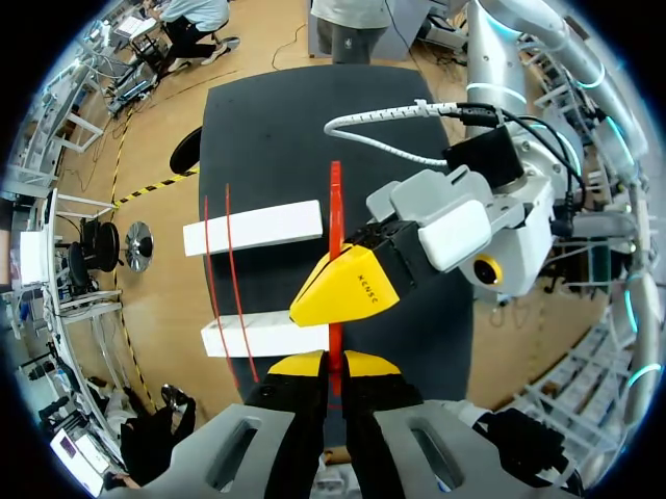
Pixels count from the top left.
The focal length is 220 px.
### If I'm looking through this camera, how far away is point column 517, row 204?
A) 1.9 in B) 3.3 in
B

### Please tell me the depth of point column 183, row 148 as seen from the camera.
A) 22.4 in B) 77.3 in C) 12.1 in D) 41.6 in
A

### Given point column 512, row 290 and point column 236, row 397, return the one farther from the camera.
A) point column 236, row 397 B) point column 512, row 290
A

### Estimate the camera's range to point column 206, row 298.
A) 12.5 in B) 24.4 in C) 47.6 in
C

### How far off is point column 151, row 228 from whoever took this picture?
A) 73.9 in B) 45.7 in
B

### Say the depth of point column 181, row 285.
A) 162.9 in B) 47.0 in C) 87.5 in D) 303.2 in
B

